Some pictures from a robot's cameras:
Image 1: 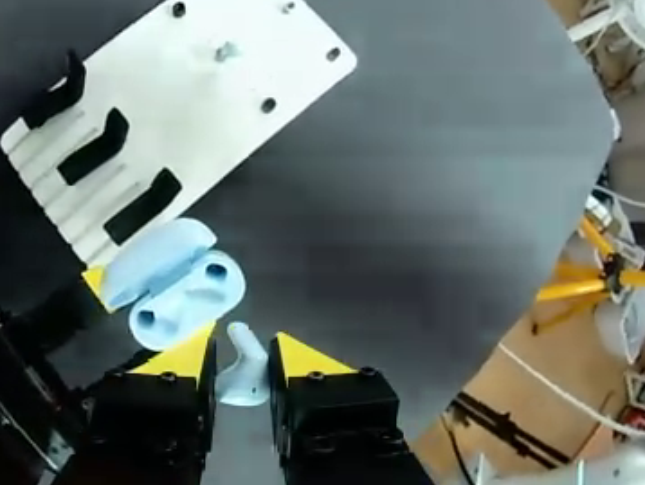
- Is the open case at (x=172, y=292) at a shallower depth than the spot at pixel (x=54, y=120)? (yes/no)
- Yes
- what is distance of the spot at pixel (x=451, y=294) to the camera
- 14.6 inches
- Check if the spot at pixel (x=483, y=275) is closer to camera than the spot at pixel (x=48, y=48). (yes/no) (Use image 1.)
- No
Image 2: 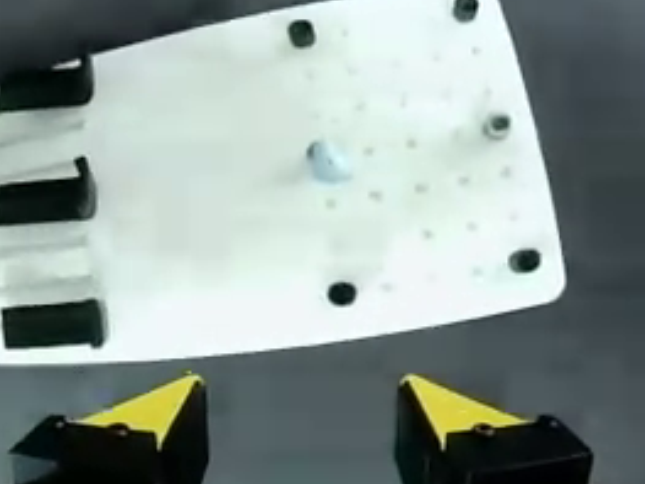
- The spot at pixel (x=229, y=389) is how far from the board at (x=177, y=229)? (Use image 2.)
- 3.0 inches
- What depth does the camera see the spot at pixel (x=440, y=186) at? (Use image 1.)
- 14.2 inches
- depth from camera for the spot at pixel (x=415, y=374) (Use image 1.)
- 14.3 inches
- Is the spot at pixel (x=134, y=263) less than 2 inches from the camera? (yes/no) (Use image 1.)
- No
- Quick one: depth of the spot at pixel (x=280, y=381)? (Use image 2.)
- 9.0 inches
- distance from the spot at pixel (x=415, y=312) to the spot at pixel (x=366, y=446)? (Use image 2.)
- 2.6 inches
